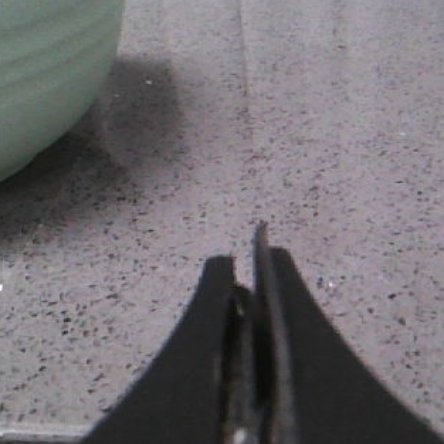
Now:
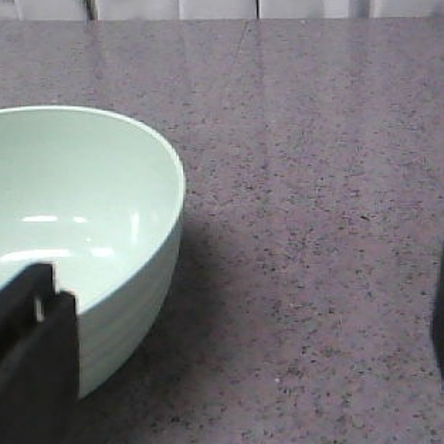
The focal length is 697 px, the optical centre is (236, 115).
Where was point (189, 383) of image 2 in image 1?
[139, 171]
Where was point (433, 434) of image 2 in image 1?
[419, 195]
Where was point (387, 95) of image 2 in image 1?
out of view
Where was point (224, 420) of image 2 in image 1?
[178, 196]
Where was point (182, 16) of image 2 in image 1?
out of view
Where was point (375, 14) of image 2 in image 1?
out of view
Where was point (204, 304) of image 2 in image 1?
[161, 114]
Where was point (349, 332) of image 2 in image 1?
[324, 126]
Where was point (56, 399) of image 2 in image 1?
on the gripper
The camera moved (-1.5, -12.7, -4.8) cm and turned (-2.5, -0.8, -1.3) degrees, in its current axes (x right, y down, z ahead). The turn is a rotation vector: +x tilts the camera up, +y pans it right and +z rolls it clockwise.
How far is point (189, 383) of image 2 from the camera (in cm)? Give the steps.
Match in image 1: (139, 171)
Lens distortion: small
Without the rotation = (139, 171) rotated by (2.5, 0.8, 1.3) degrees = (148, 138)
Parallax in y = 138 - 383 = -245 px
Pixels from centre = 138 - 115 = 23 px
Depth = (focal length * move down - pixels from centre * move ahead) / parallax = (697 * (-12.7) - 23 * (-4.8)) / (-245) = (-8851.9 - (-110.4)) / (-245) = -8741.5 / (-245) = 35.7 cm
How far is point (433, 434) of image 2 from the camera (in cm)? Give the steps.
Match in image 1: (419, 195)
Lens distortion: small
Without the rotation = (419, 195) rotated by (2.5, 0.8, 1.3) degrees = (427, 169)
Parallax in y = 169 - 434 = -265 px
Pixels from centre = 169 - 115 = 54 px
Depth = (focal length * move down - pixels from centre * move ahead) / parallax = (697 * (-12.7) - 54 * (-4.8)) / (-265) = (-8851.9 - (-259.2)) / (-265) = -8592.7 / (-265) = 32.4 cm
